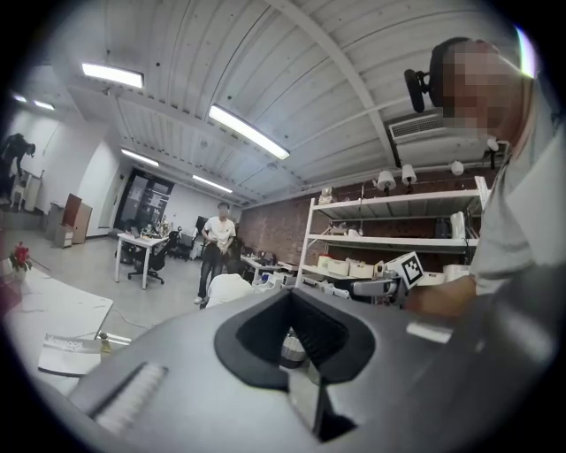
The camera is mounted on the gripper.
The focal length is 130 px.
I want to know how far the point at 341,178 is from the camera. 232 cm
please estimate depth for the point at 325,248 235 cm
Not the pixel distance, the real one: how far is the point at 339,255 from the point at 224,296? 176 cm
Distance of the point at 224,296 from the lens? 95 cm
